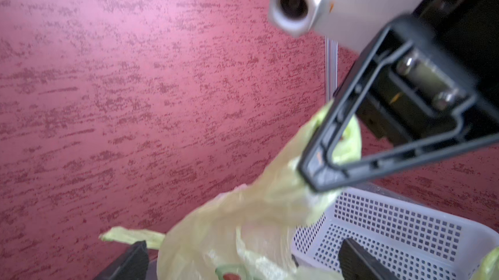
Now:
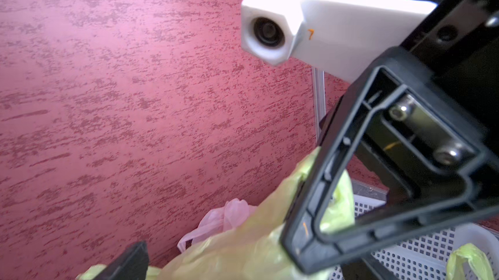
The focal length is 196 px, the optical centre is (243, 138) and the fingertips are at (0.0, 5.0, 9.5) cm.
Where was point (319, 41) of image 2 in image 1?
[338, 14]
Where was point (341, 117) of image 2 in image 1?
[353, 72]
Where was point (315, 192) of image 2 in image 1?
[328, 130]
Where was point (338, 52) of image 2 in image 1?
[355, 23]
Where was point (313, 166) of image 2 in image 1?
[327, 113]
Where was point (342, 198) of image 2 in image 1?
[351, 136]
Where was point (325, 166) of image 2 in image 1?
[337, 111]
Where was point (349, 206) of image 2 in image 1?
[357, 145]
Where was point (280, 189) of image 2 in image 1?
[298, 134]
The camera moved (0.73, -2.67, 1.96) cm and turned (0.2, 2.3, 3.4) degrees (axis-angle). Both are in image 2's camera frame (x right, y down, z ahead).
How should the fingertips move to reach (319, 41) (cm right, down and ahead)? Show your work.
In image 1: (338, 14)
Lens distortion: small, but non-square pixels can throw off triangulation
Depth by eye ~ 10.5 cm
Right of the camera ~ 4.1 cm
Down from the camera ~ -4.9 cm
Offset = (right, down, depth) - fingertips = (4.1, -4.9, 10.5) - (0.0, 5.0, 9.5) = (4.1, -9.9, 1.0) cm
Between the fingers? no
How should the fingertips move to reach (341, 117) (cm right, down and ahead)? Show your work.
In image 1: (353, 72)
Lens distortion: small, but non-square pixels can throw off triangulation
Depth by eye ~ 8.2 cm
Right of the camera = (x - centre x) * depth / focal length = (341 - 243) * 8.2 / 196 = 4.1 cm
Down from the camera = (y - centre y) * depth / focal length = (117 - 138) * 8.2 / 196 = -0.9 cm
Offset = (right, down, depth) - fingertips = (4.1, -0.9, 8.2) - (0.0, 5.0, 9.5) = (4.1, -5.9, -1.3) cm
Between the fingers? no
